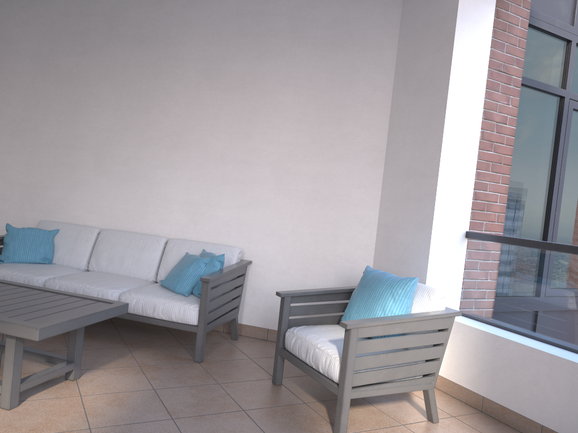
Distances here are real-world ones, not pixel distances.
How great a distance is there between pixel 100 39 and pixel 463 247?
12.1 feet

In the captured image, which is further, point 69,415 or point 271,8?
point 271,8

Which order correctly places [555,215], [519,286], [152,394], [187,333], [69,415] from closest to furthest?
1. [69,415]
2. [152,394]
3. [519,286]
4. [187,333]
5. [555,215]

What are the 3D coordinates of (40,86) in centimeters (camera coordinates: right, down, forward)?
(-239, -125, 483)

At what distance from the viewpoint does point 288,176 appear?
13.5ft

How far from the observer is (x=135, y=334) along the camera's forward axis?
3.97 metres

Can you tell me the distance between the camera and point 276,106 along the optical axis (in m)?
4.16

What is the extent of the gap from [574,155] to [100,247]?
14.2 ft

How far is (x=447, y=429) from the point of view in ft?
9.24

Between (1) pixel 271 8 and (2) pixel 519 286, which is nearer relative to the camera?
(2) pixel 519 286

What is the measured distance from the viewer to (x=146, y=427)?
246 centimetres

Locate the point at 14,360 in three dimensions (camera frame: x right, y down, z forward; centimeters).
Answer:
(-136, 72, 249)

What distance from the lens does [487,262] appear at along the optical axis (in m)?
3.41

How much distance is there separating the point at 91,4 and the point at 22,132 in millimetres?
1406

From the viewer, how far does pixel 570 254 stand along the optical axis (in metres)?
2.91

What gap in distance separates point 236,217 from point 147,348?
127cm

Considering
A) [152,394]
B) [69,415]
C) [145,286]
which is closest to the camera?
[69,415]

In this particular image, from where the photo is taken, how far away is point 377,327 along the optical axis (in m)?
2.62

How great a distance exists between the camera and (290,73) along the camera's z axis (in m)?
4.12

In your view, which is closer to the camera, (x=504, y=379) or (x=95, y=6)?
(x=504, y=379)

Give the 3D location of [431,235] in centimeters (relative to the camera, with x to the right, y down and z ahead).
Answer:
(97, 13, 341)

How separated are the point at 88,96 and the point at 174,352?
2.57 meters

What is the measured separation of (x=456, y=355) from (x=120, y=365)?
7.26 ft
